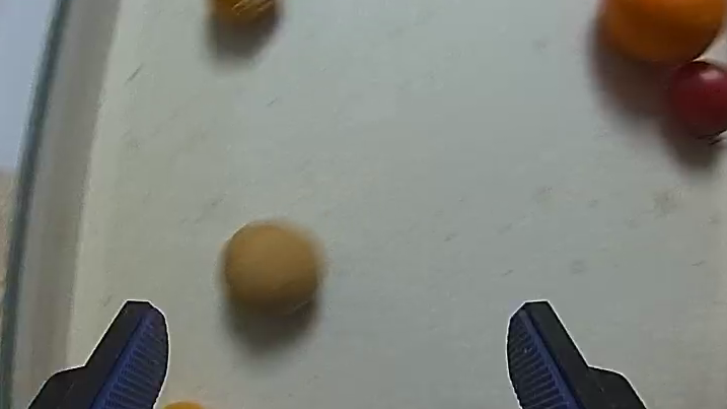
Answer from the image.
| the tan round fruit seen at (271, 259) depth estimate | 15.0 cm |
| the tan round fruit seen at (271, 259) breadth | 2.5 cm |
